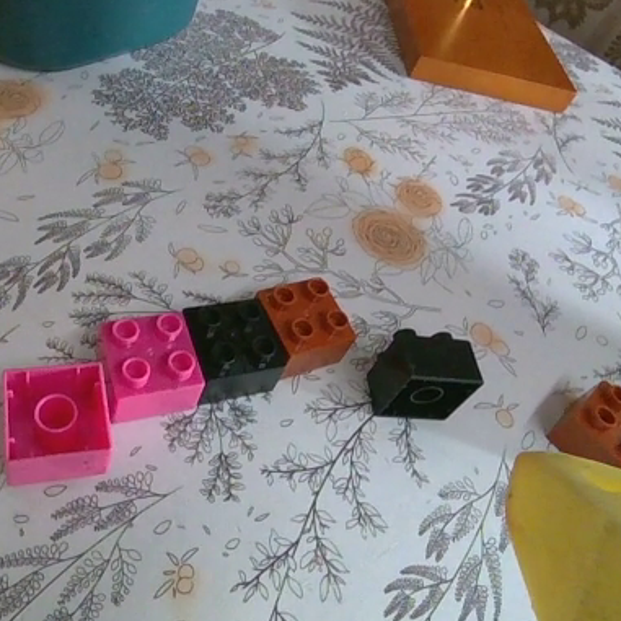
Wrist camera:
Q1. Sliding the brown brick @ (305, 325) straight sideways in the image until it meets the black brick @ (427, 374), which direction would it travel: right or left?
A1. right

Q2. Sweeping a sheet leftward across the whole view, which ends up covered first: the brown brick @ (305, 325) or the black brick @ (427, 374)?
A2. the black brick

